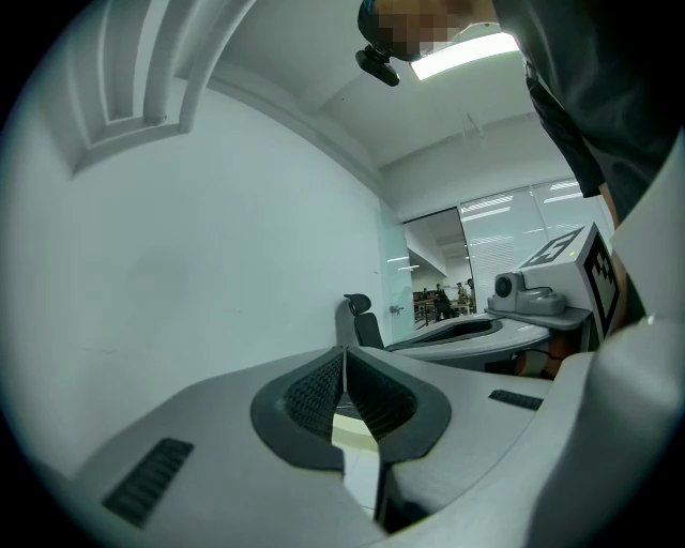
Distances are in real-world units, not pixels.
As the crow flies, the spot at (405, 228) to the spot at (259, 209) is 245cm.
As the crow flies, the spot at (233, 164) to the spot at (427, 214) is 243cm.
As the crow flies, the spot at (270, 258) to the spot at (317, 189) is 76cm.
